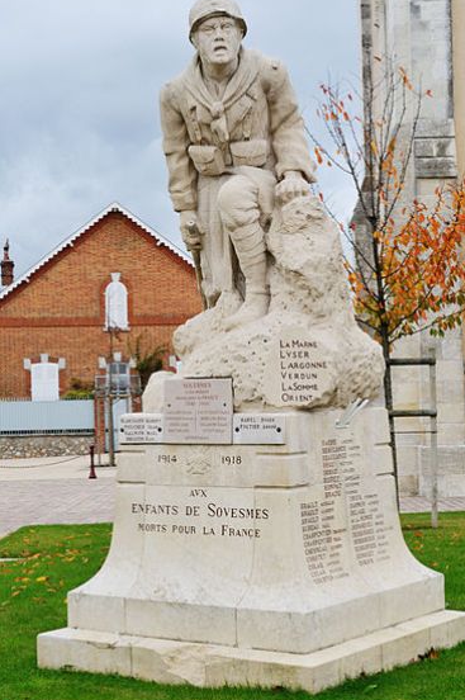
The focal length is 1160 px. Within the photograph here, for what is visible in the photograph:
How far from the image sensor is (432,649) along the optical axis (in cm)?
755

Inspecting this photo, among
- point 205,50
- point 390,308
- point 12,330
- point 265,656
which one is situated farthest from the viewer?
point 12,330

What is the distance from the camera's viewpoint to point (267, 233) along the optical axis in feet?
26.1

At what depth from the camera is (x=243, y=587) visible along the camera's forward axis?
700 cm

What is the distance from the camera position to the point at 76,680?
23.3ft

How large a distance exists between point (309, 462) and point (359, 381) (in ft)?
2.52

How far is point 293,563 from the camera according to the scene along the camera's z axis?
6.93m

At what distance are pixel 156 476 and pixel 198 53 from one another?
2.92 m

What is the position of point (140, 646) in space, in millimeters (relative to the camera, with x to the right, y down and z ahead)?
(-562, 1797, 7074)

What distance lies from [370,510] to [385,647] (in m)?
0.99

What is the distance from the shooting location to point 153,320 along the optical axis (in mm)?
46905

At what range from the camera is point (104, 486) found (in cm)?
2575

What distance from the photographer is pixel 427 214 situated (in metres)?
19.5

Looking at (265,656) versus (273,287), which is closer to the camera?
(265,656)

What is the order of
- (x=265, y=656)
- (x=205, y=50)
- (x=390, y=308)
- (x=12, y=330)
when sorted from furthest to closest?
(x=12, y=330)
(x=390, y=308)
(x=205, y=50)
(x=265, y=656)

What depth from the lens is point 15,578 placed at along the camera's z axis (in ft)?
38.0

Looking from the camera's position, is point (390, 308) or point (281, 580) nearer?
point (281, 580)

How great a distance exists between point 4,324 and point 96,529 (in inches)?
1233

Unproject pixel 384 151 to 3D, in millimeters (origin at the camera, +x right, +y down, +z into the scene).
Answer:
(2346, -3059, 17970)

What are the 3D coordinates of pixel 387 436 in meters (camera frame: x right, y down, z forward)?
(1.06, 0.60, 8.00)

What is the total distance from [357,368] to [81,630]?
8.13 ft

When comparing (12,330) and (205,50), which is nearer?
(205,50)

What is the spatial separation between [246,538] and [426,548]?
5.70 metres
